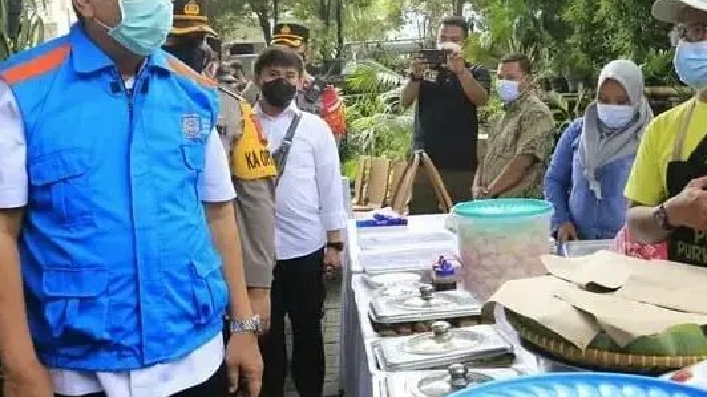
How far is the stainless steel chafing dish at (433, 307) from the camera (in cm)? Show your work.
Endpoints: (369, 313), (482, 302)
Real size ≈ 31.6 cm
Apparent size = √((482 − 369)² + (313 − 302)²) = 114 px
Focal length ≈ 810 px
Distance = focal length × real size ÷ apparent size = 810 × 31.6 ÷ 114 = 224.5 cm
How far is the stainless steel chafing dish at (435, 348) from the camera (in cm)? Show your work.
Endpoints: (375, 355), (502, 334)
Real size ≈ 29.5 cm
Apparent size = √((502 − 375)² + (355 − 334)²) = 129 px
Distance = focal length × real size ÷ apparent size = 810 × 29.5 ÷ 129 = 185.2 cm
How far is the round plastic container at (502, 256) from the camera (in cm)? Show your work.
Endpoints: (485, 199), (485, 301)
Real size ≈ 29.7 cm
Apparent size = 301 − 199 = 102 px
Distance = focal length × real size ÷ apparent size = 810 × 29.7 ÷ 102 = 235.9 cm
